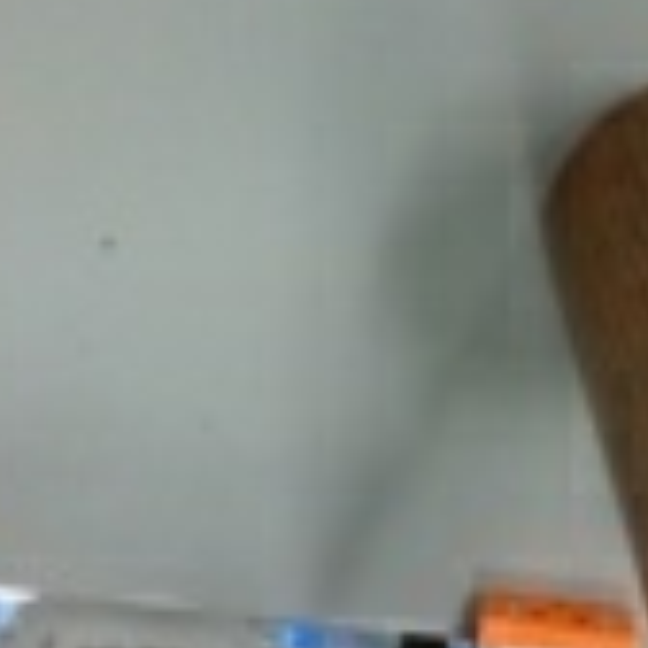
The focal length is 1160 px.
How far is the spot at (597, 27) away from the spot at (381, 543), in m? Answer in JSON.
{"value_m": 0.192}
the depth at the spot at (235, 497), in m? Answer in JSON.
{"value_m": 0.403}
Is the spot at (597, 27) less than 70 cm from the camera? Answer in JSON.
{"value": true}
